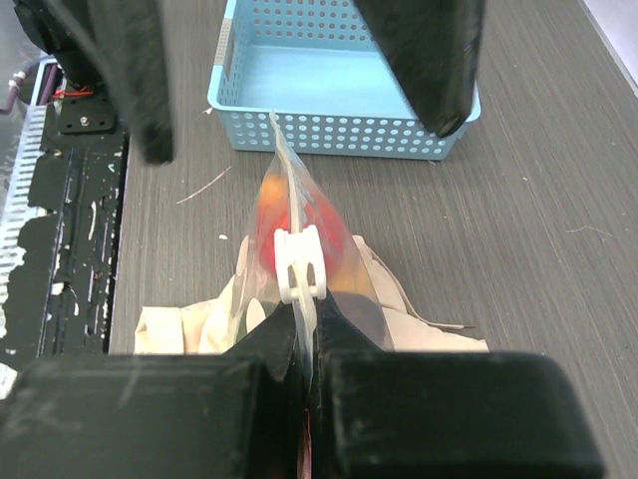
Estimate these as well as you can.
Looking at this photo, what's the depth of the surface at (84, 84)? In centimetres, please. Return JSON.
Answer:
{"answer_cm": 50.8}
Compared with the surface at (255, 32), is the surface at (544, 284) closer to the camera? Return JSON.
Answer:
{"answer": true}
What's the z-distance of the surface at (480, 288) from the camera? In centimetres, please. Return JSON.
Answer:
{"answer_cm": 42.4}
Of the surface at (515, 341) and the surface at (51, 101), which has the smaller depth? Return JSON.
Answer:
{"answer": "surface at (515, 341)"}
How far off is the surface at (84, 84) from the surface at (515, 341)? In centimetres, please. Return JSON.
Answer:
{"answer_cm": 60.6}
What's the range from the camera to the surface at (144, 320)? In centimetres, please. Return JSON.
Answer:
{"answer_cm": 36.9}
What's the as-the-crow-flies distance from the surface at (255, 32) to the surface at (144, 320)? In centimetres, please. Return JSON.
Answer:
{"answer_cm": 42.2}
